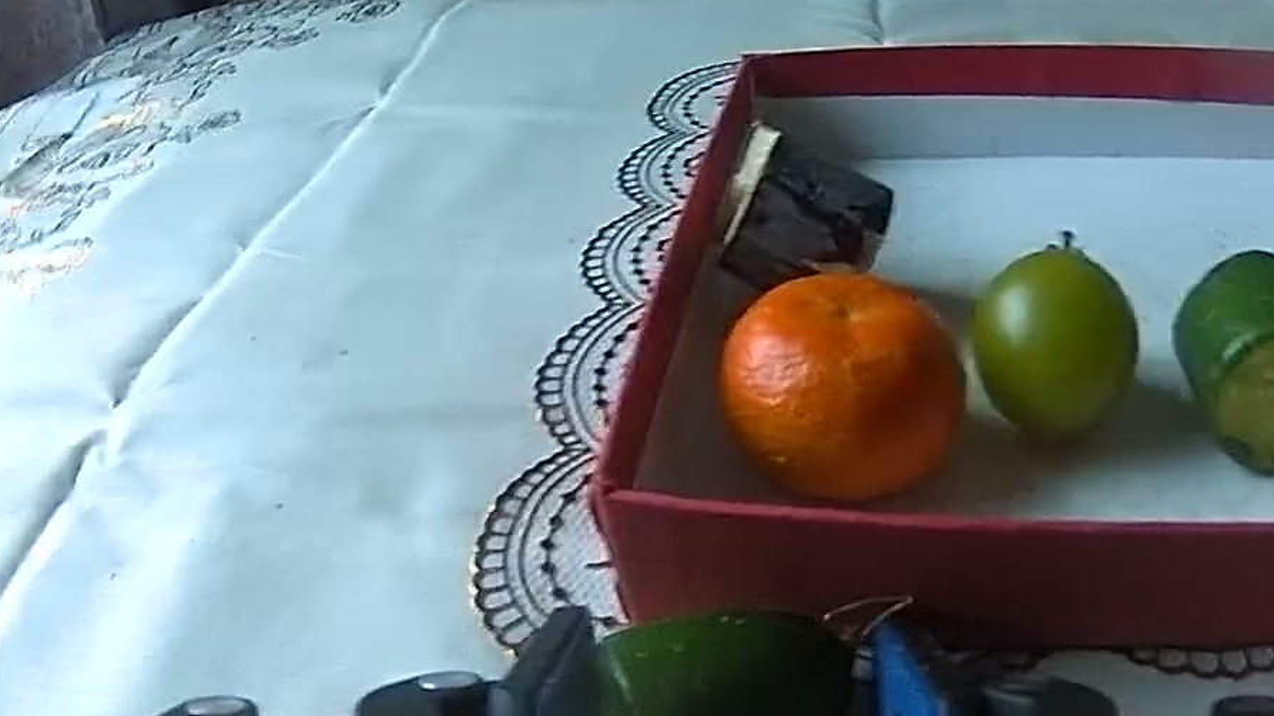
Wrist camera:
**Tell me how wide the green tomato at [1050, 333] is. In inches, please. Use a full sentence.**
To fit around the green tomato at [1050, 333], the fingers should spread 1.3 in.

